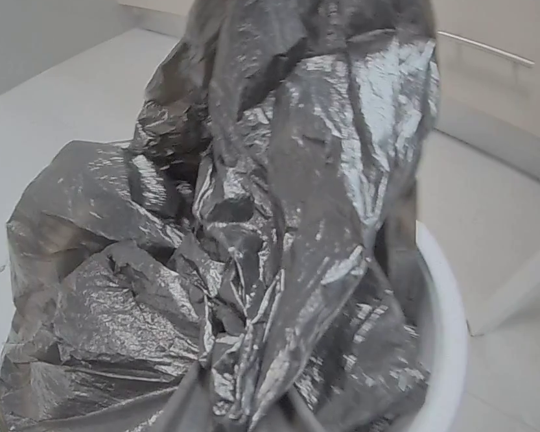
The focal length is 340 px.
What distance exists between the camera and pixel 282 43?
10.4 centimetres

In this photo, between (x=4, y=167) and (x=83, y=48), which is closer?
(x=4, y=167)

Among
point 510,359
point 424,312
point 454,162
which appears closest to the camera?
point 424,312

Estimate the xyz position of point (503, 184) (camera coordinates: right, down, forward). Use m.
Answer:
(0.440, -0.049, 0.571)

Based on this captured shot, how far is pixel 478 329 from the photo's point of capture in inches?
15.26

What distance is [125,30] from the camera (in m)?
0.964

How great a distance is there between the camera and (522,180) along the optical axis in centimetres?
58.1

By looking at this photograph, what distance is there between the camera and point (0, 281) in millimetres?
408

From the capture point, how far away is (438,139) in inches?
25.25

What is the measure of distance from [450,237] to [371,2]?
0.481m

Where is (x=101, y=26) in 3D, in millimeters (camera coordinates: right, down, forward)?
(-528, -597, 882)

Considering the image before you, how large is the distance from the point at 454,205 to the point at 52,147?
77.6cm

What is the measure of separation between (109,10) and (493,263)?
1.182m

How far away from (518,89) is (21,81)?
46.25 inches

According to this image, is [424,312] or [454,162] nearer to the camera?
[424,312]

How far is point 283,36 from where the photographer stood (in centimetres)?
10.3

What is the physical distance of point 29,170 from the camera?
556mm

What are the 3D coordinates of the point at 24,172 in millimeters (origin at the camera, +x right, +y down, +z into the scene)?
(-479, -76, 550)

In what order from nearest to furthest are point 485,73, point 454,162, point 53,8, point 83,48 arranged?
1. point 485,73
2. point 454,162
3. point 53,8
4. point 83,48

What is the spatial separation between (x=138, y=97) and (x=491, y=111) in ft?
2.381

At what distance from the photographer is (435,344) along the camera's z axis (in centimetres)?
15.9

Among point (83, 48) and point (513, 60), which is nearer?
point (513, 60)

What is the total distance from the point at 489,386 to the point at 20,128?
38.65 inches
